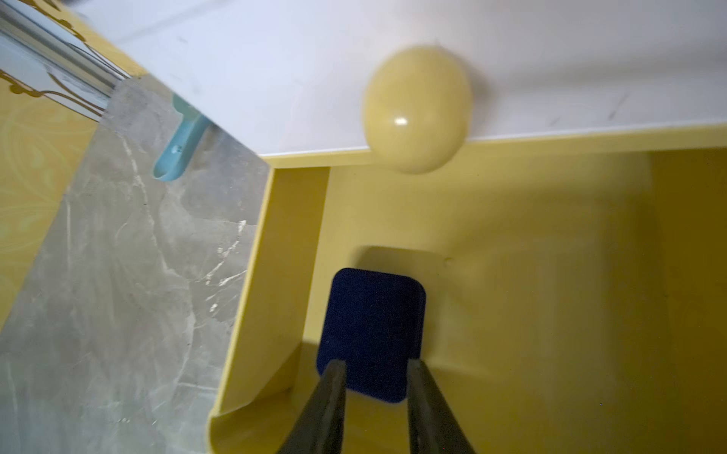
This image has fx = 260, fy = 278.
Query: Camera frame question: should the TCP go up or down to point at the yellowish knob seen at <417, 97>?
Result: up
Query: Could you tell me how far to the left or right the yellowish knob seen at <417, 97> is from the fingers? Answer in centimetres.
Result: 1.0 cm right
